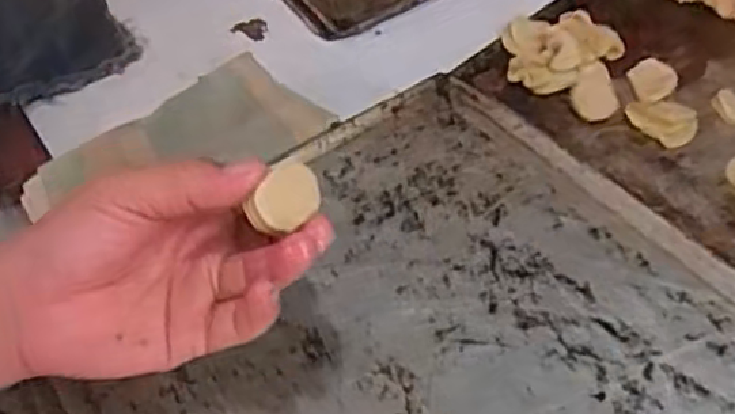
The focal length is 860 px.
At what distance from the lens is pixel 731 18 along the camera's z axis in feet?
2.117

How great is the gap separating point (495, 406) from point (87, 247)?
210 mm

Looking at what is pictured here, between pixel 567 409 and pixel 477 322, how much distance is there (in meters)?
0.063

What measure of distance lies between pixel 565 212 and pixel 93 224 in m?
0.271

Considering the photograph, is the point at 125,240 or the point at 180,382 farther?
the point at 180,382

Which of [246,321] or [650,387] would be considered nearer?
[246,321]

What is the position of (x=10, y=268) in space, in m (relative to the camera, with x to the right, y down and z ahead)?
(-0.151, 0.026, 0.351)

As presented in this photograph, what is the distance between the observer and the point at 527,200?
0.505 m

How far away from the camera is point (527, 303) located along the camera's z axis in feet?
1.523

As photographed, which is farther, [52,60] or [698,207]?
[52,60]

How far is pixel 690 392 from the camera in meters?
0.427

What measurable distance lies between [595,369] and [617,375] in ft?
0.033

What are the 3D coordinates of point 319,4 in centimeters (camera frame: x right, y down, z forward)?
(-3.9, -16.2, 68.5)

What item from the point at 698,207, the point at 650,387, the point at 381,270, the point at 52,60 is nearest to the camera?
the point at 650,387

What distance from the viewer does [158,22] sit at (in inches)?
26.95

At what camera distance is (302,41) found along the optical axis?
0.660 meters

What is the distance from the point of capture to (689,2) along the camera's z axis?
657 mm

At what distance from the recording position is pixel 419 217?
1.661 ft

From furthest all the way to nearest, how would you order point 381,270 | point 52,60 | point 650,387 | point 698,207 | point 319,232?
point 52,60 → point 698,207 → point 381,270 → point 650,387 → point 319,232

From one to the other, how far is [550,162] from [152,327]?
26.6 centimetres

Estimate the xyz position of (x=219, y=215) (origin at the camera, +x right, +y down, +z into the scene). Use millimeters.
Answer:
(-68, 4, 386)

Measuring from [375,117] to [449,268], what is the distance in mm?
124

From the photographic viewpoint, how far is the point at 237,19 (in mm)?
677
